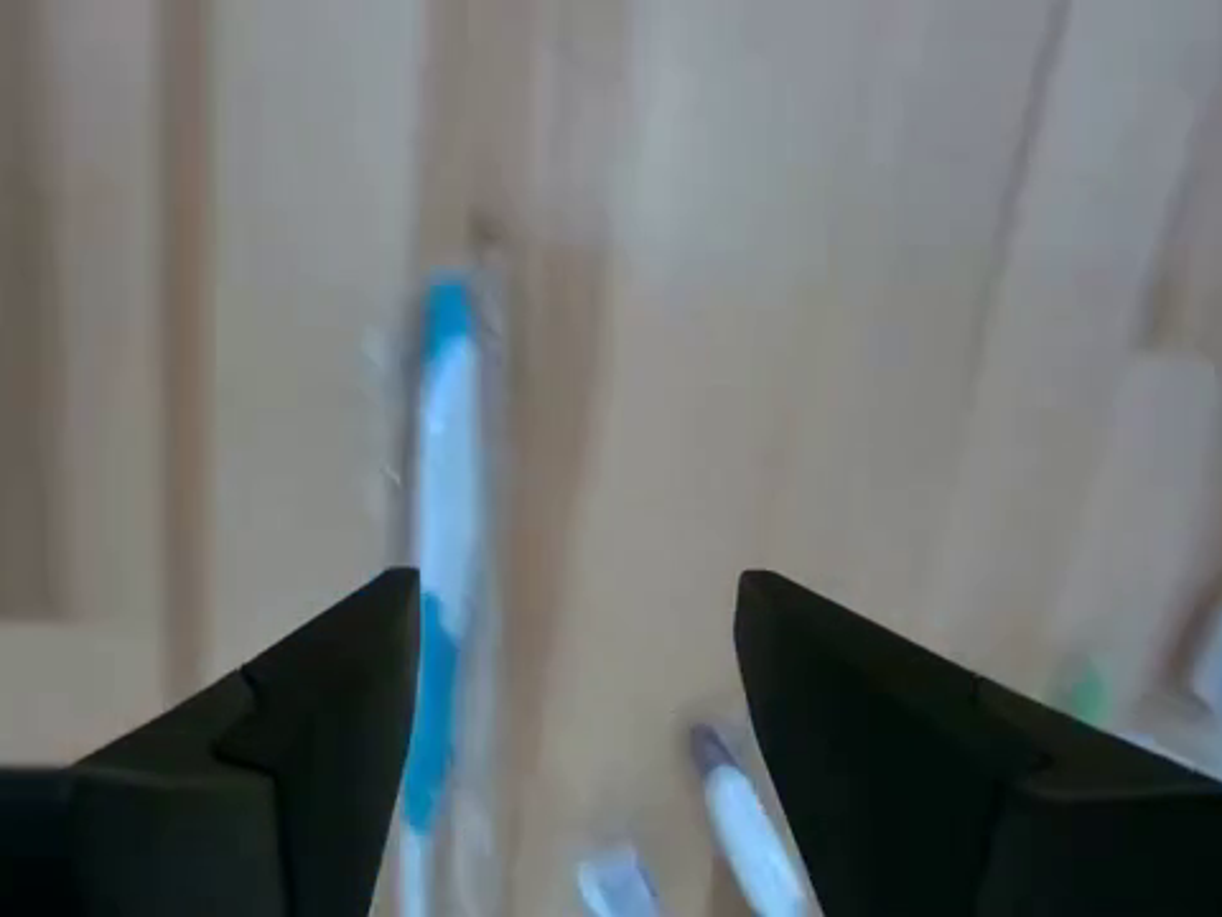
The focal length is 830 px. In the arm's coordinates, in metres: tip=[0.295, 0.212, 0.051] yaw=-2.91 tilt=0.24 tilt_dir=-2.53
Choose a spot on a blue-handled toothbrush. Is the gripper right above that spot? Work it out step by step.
Blue-handled toothbrush: at (441, 485)
Going straight down, the gripper lands at: (488, 476)
Offset right in the picture ≈ -0.010 m
Offset up in the picture ≈ 0.000 m
Picture right, in the arm's axes = (cos(yaw), sin(yaw)) = (cos(-2.91), sin(-2.91)) = (-0.973, -0.230)
Picture up, in the arm's axes = (-sin(yaw), cos(yaw)) = (0.230, -0.973)
Move = offset right * picture right + offset up * picture up = -0.010 * (-0.973, -0.230) + 0.000 * (0.230, -0.973) = (0.010, 0.002) m
Target = tip + move = (0.295, 0.212) + (0.010, 0.002) = (0.305, 0.214) m
Distance to move = sqrt(0.010^2 + 0.002^2) = 0.010 m
Lined up (within 0.02 m)? 0.010 < 0.02, so yes
